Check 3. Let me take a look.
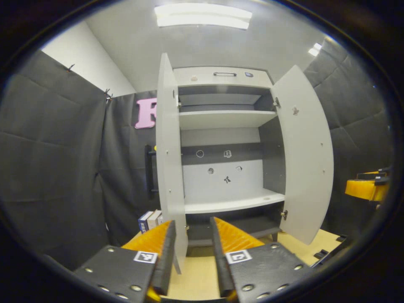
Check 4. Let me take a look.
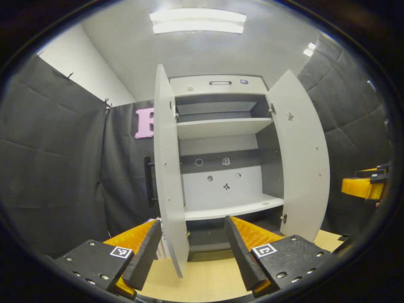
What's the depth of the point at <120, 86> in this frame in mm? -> The point at <120, 86> lies at roughly 1981 mm from the camera.
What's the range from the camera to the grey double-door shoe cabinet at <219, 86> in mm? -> The distance from the camera to the grey double-door shoe cabinet at <219, 86> comes out to 627 mm.
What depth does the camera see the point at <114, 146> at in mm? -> The picture puts the point at <114, 146> at a depth of 1030 mm.
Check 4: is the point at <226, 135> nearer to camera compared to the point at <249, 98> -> nope
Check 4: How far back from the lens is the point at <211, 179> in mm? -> The point at <211, 179> is at a depth of 859 mm.
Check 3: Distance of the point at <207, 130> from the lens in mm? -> The estimated depth of the point at <207, 130> from the camera is 846 mm.
